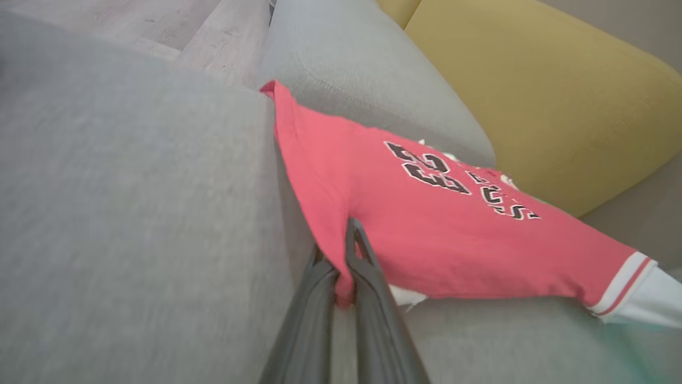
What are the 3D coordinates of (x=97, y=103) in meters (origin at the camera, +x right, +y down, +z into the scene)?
(-0.143, -0.059, 0.146)

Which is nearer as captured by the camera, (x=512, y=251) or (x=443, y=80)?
(x=512, y=251)

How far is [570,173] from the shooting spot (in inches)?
23.24

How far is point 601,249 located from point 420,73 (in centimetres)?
59.8

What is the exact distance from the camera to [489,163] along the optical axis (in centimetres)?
63.6

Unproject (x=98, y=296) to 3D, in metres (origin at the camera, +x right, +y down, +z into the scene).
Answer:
(-0.088, 0.034, 0.090)

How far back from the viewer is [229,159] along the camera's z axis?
0.163 metres

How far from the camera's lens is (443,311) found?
159mm

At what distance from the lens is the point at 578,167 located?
1.897ft

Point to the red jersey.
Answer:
[427,229]

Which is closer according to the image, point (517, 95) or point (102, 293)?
point (102, 293)

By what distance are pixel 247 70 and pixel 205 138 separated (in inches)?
39.80

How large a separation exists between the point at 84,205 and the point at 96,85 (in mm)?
98

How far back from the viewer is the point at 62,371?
74 mm

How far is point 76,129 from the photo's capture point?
0.422 ft

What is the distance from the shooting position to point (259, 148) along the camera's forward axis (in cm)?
18.3

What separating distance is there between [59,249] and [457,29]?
4.079 feet

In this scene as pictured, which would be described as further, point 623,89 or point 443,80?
point 443,80
